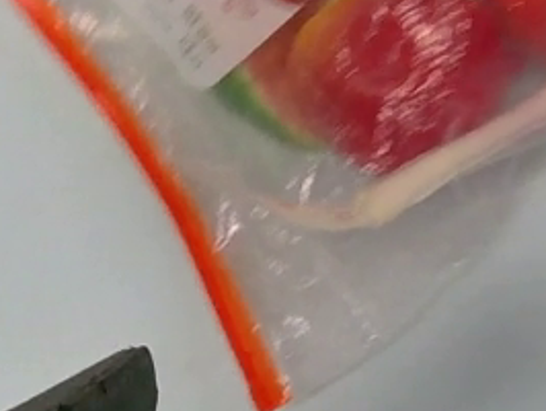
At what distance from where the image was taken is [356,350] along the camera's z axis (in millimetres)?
321

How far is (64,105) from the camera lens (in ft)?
1.148

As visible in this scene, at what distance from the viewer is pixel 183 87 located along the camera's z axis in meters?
0.345

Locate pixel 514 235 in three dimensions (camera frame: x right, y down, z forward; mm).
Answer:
(99, 12, 320)

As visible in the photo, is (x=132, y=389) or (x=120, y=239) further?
(x=120, y=239)

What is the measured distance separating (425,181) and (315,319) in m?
0.076

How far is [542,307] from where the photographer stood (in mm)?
314

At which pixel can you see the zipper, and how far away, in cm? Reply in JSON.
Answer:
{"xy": [113, 107], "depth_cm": 34.6}

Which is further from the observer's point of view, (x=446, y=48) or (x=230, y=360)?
(x=230, y=360)

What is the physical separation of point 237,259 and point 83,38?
0.112 m

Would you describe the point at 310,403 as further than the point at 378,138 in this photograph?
Yes

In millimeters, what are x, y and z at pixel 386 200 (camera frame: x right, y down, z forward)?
(42, -2, 297)

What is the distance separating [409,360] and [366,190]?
7.3cm

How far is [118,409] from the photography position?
0.133 meters

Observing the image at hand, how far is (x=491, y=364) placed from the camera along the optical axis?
0.314m

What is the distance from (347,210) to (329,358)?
6.0 cm

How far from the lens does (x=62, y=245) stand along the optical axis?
1.120 feet

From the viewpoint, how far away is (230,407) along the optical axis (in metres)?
0.324
